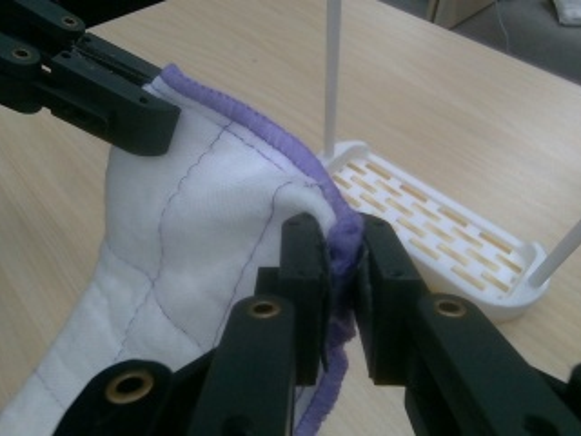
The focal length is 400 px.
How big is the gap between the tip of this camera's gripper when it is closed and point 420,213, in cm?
17.7

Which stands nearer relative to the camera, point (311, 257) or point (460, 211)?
point (311, 257)

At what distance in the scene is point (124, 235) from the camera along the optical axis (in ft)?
0.496

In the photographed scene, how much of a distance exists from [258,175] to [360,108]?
27.5 cm

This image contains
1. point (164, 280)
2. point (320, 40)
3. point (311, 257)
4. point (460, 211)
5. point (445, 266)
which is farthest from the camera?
point (320, 40)

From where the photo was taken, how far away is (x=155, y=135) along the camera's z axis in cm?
13.3

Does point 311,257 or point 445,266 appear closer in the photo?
point 311,257

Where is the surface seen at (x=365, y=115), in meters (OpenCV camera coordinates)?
(0.068, -0.092, 0.354)

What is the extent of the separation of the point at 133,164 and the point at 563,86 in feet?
1.365

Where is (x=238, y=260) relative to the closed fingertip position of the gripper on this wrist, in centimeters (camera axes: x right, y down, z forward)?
(-2.5, 0.4, 0.2)

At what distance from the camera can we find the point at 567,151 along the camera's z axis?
323 mm

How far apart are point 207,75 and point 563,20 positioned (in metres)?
1.937

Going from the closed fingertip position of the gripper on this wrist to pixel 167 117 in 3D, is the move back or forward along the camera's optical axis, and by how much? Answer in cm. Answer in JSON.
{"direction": "forward", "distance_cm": 1.8}

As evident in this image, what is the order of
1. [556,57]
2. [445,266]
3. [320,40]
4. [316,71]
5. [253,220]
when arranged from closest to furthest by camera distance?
[253,220]
[445,266]
[316,71]
[320,40]
[556,57]

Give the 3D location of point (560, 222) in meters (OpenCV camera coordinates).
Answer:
(0.193, 0.003, 0.278)

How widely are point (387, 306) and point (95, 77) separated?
0.367 feet

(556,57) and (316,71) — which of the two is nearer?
(316,71)

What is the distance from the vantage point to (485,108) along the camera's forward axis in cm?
35.9

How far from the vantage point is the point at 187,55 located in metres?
0.413

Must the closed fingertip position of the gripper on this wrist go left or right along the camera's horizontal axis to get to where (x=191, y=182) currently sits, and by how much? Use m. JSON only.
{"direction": "left", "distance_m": 0.041}

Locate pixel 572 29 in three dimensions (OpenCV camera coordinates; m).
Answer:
(1.205, -0.802, 1.658)

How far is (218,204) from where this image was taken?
0.375ft

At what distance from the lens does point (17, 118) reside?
0.353m

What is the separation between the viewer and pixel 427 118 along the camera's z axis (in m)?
0.350

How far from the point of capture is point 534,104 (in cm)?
36.2

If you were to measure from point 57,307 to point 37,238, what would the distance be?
0.199ft
